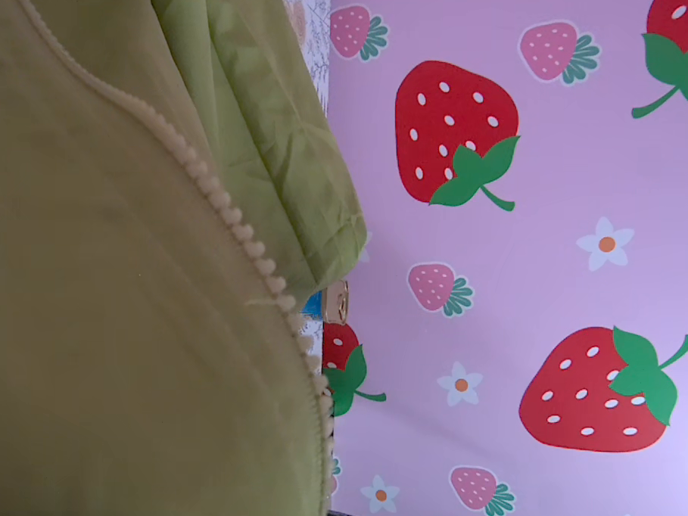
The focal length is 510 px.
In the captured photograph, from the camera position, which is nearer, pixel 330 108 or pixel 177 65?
pixel 177 65

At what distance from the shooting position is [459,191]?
753 mm

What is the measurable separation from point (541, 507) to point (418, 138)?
0.535m

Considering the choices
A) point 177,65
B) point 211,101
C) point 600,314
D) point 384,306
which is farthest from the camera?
point 384,306

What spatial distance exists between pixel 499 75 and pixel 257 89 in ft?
1.488

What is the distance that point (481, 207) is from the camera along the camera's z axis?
746mm

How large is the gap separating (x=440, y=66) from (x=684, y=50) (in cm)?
28.4

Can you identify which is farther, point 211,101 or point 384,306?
point 384,306

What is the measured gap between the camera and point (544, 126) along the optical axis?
72.4 centimetres

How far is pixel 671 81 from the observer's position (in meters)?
0.685

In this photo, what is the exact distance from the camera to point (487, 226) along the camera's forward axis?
2.442 feet

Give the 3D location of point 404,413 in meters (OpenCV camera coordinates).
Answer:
(0.091, 0.233, 0.782)

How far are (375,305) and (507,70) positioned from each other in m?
0.347

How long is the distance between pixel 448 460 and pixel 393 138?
1.513 feet

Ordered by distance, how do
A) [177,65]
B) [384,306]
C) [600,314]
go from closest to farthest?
[177,65] < [600,314] < [384,306]

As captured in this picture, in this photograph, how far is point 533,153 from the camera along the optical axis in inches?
28.64

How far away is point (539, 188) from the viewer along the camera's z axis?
72.5 centimetres

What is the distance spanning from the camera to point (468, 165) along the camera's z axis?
0.750m

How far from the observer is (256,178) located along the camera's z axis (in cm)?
40.9

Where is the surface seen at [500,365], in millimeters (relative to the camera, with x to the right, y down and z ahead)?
(223, 152, 743)

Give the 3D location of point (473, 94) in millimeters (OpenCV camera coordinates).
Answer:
(171, -200, 748)

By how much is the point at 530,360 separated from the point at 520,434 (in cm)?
10.5

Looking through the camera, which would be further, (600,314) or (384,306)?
(384,306)
